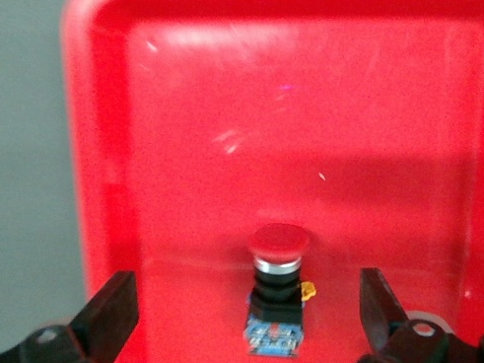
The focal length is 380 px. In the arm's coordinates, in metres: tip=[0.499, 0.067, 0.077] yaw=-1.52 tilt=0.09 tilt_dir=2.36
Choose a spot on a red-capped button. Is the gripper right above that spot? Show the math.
Red-capped button: pixel (278, 244)
Going straight down, the gripper lands at: (267, 223)
Offset right in the image ≈ 0.008 m
Offset up in the image ≈ -0.009 m
Image right, in the arm's axes = (cos(yaw), sin(yaw)) = (cos(-1.52), sin(-1.52)) = (0.051, -0.999)
Image up, in the arm's axes = (-sin(yaw), cos(yaw)) = (0.999, 0.051)
Move = offset right × image right + offset up × image up = 0.008 × (0.051, -0.999) + (-0.009) × (0.999, 0.051) = (-0.009, -0.008) m
New position = tip + move = (0.499, 0.067) + (-0.009, -0.008) = (0.490, 0.059) m
Distance to move = √((-0.009)² + (-0.008)²) = 0.012 m
Lined up (within 0.02 m)? 0.012 < 0.02, so yes
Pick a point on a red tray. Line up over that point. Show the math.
Red tray: pixel (362, 104)
Going straight down, the gripper lands at: (267, 223)
Offset right in the image ≈ 0.059 m
Offset up in the image ≈ 0.078 m
Image right, in the arm's axes = (cos(yaw), sin(yaw)) = (cos(-1.52), sin(-1.52)) = (0.051, -0.999)
Image up, in the arm's axes = (-sin(yaw), cos(yaw)) = (0.999, 0.051)
Move = offset right × image right + offset up × image up = 0.059 × (0.051, -0.999) + 0.078 × (0.999, 0.051) = (0.081, -0.055) m
New position = tip + move = (0.499, 0.067) + (0.081, -0.055) = (0.580, 0.012) m
Distance to move = √(0.081² + (-0.055)²) = 0.098 m
Lined up before moving (within 0.02 m)? 0.098 ≥ 0.02, so no
